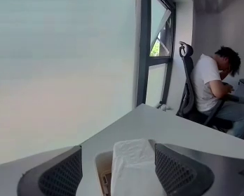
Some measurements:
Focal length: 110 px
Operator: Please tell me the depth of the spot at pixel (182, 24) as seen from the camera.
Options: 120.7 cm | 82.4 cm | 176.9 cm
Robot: 120.7 cm
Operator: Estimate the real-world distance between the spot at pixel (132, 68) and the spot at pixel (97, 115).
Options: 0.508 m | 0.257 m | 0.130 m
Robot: 0.508 m
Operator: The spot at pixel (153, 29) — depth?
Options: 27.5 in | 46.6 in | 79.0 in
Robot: 46.6 in
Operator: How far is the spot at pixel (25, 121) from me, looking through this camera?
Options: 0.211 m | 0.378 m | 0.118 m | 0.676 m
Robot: 0.378 m
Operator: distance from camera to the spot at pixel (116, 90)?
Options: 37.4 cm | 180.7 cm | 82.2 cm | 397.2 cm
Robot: 82.2 cm
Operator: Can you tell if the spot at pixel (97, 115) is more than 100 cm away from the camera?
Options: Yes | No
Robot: No
